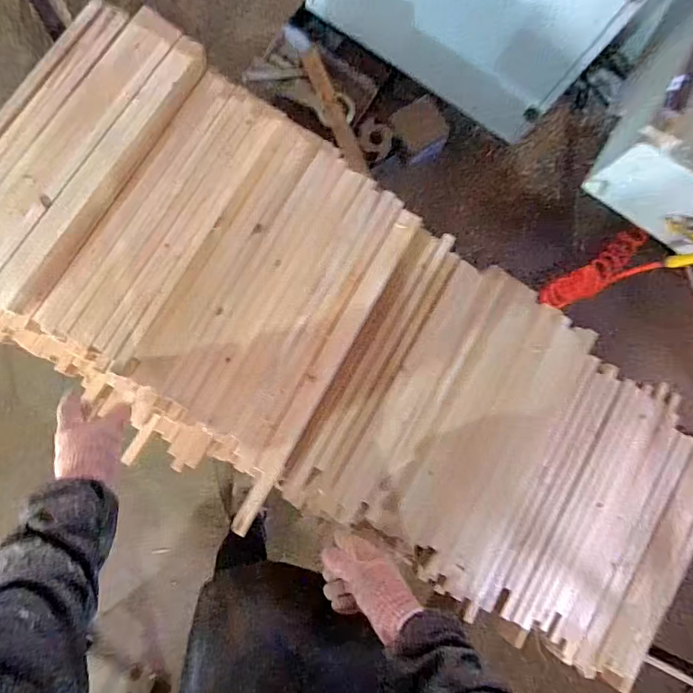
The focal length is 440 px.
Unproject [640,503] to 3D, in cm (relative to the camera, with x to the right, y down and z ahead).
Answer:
(56.2, 30.3, 89.9)

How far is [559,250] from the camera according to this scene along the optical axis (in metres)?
1.532

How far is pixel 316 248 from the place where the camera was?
0.729 m

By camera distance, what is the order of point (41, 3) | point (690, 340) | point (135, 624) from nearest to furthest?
1. point (41, 3)
2. point (135, 624)
3. point (690, 340)

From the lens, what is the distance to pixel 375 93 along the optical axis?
1387mm

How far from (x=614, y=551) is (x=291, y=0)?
1.821 meters

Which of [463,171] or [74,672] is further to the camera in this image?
[463,171]

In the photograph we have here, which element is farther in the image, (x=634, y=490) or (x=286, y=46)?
(x=286, y=46)

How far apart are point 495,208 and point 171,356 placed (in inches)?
49.21

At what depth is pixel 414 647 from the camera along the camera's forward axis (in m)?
0.462

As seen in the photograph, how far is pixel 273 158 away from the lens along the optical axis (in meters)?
0.741

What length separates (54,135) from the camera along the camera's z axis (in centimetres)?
62.6

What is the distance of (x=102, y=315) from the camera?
65.1 centimetres

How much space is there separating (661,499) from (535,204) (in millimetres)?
978

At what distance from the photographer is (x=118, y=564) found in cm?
113.0

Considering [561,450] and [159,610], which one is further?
[159,610]

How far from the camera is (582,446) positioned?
863 mm

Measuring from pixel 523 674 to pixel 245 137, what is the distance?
154.6cm

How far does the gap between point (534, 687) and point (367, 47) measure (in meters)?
1.963

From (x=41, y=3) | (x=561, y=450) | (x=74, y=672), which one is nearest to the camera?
(x=74, y=672)

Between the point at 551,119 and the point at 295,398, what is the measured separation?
134.2 centimetres

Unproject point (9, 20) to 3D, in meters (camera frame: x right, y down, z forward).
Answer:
(-1.059, -1.022, 1.339)

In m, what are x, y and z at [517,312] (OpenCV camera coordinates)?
(0.298, -0.060, 0.812)
